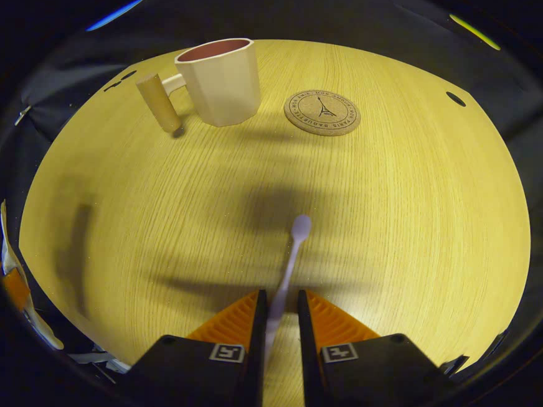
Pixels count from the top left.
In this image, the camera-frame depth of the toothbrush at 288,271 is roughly 15 centimetres.
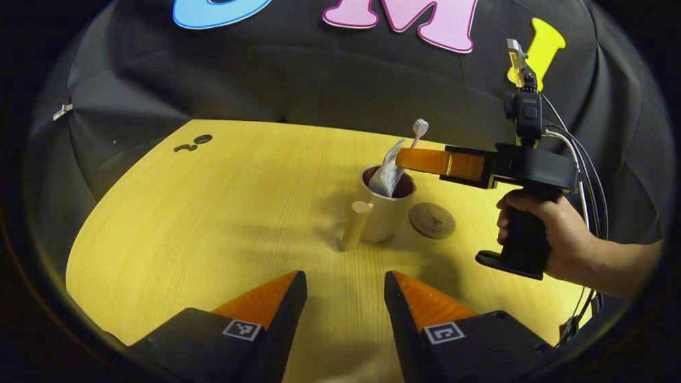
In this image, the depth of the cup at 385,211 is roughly 27 centimetres.
